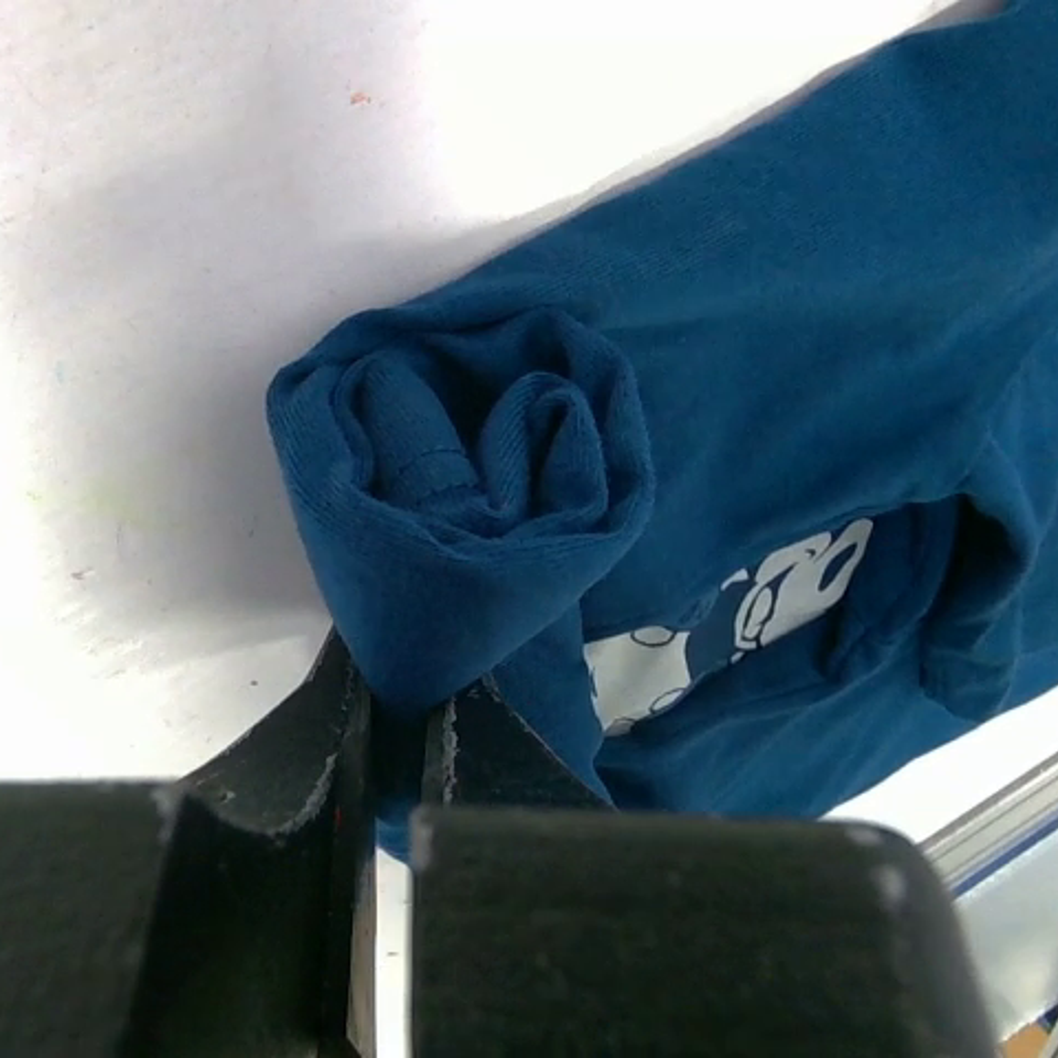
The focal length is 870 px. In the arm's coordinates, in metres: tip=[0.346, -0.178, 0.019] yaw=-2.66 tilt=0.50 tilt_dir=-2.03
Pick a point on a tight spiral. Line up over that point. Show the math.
Tight spiral: pixel (468, 472)
Where the gripper would land: (397, 600)
Gap right in the picture ≈ 0.002 m
Gap up in the picture ≈ 0.039 m
Picture right, in the arm's axes = (cos(yaw), sin(yaw)) = (cos(-2.66), sin(-2.66)) = (-0.886, -0.463)
Picture up, in the arm's axes = (-sin(yaw), cos(yaw)) = (0.463, -0.886)
Move = gap right × picture right + gap up × picture up = 0.002 × (-0.886, -0.463) + 0.039 × (0.463, -0.886) = (0.016, -0.035) m
New position = tip + move = (0.346, -0.178) + (0.016, -0.035) = (0.362, -0.213) m
Distance to move = √(0.016² + (-0.035)²) = 0.038 m
Lined up before moving (within 0.02 m)? 0.038 ≥ 0.02, so no
